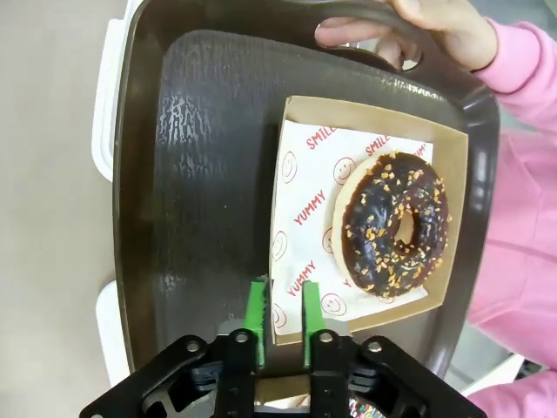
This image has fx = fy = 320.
Query: Calculate the distance from the chocolate donut near (392, 225) to the spot at pixel (91, 393).
Result: 46.2 centimeters.
Query: Give the depth of the spot at pixel (189, 197) relative to the camera.
Result: 17.3 centimeters.
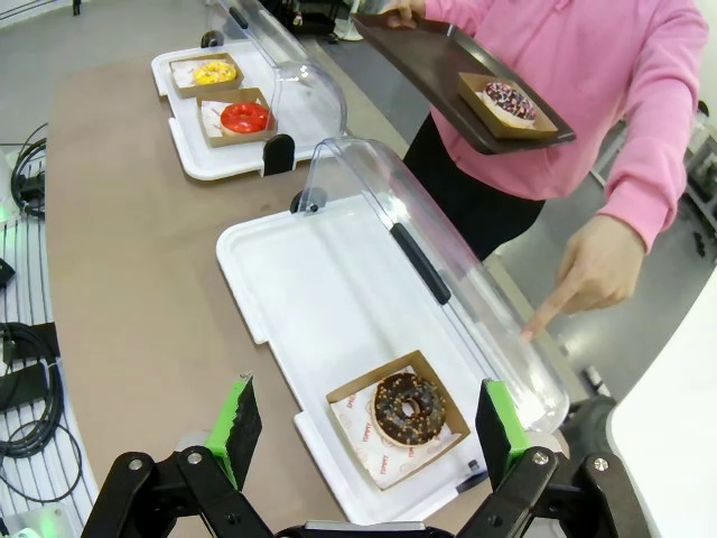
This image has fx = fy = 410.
Query: Calculate the distance from the chocolate donut near (409, 409) to the spot at pixel (694, 179).
Result: 501.1 centimeters.
Query: Give the depth of the chocolate donut near (409, 409) relative to the camera.
Result: 48.2 centimeters.
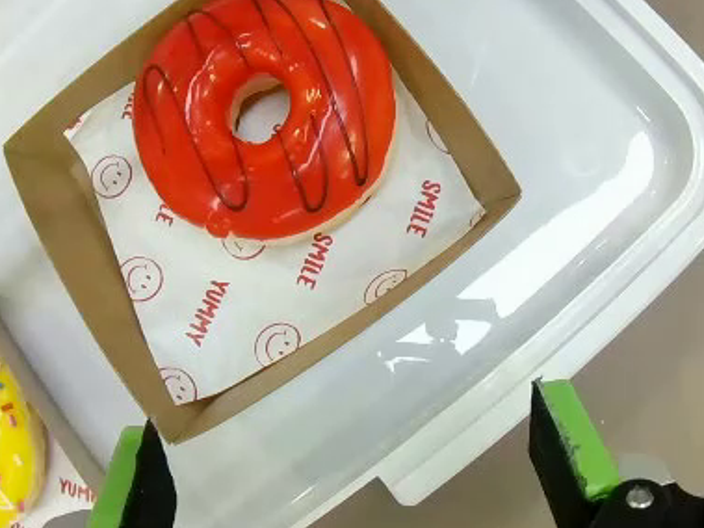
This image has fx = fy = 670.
Query: Calculate the distance from the spot at pixel (160, 489) to the white tray near (656, 103).
Result: 20.3 centimeters.
Query: Give the depth of the spot at pixel (25, 369) relative to the camera.
Result: 24.4 centimeters.
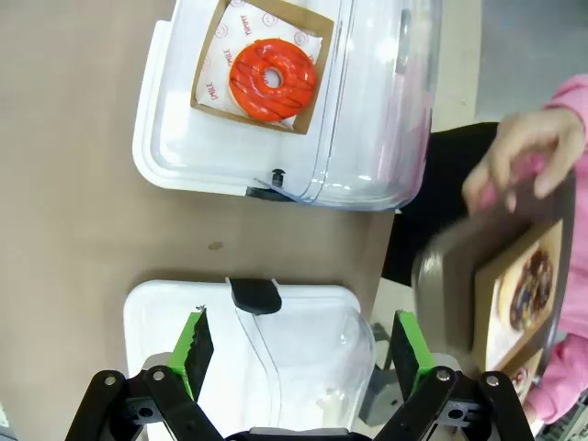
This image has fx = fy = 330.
Query: Calculate the distance from the red glazed donut near (273, 79) to the spot at pixel (365, 417).
Result: 142.5 centimeters.
Query: Give the depth of the spot at pixel (190, 414) relative to the camera.
Result: 8.2 centimeters.
